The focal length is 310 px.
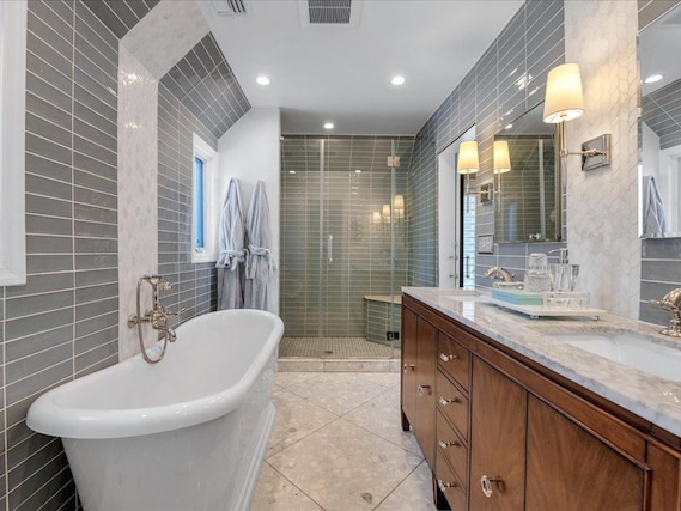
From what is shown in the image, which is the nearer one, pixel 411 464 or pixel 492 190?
pixel 411 464

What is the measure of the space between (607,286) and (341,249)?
2650 millimetres

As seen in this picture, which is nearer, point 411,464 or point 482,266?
point 411,464

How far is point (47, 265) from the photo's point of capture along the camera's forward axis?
3.52 ft

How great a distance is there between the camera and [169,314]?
1.71 meters

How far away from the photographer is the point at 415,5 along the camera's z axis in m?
1.77

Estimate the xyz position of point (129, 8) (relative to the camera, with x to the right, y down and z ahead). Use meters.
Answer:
(-0.99, -1.15, 1.43)

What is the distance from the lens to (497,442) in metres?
0.91

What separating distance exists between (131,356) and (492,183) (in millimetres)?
2388

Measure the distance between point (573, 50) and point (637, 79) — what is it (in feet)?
1.44

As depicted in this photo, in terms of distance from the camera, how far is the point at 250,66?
234cm

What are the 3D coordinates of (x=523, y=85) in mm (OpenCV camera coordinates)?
(1024, -955, 1806)

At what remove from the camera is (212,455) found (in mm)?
1060

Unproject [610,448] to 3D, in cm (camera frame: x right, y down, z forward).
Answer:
(47, 34, 57)

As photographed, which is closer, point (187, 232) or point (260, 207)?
point (187, 232)

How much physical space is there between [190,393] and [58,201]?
1277 millimetres

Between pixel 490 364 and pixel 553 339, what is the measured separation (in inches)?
7.4

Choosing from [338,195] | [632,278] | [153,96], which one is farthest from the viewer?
[338,195]

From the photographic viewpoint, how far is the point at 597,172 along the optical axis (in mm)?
1344

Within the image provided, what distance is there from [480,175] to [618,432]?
6.69ft

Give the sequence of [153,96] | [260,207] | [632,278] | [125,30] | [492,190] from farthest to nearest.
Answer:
1. [260,207]
2. [492,190]
3. [153,96]
4. [125,30]
5. [632,278]

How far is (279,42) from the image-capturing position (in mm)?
2080

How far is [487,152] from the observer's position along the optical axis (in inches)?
86.9
